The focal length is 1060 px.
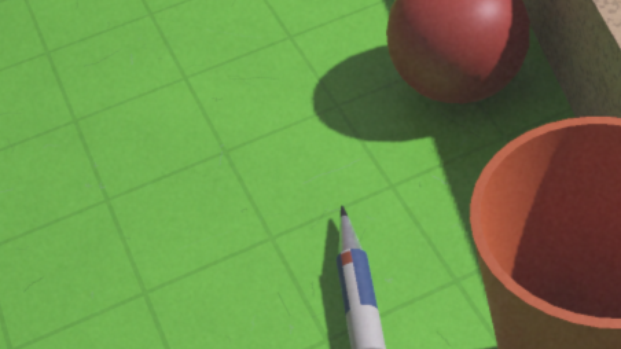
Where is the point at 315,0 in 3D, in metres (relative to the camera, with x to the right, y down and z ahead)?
(0.002, -0.090, 0.549)

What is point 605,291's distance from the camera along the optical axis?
379 mm

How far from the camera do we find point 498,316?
32.1cm

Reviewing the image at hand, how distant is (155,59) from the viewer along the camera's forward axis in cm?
53.5

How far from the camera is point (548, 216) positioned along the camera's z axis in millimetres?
354

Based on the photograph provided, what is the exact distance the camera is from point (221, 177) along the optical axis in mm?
476

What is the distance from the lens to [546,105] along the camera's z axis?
1.573ft

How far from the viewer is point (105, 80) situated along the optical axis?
52.9 centimetres

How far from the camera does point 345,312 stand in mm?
411

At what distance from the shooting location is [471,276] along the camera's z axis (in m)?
0.424
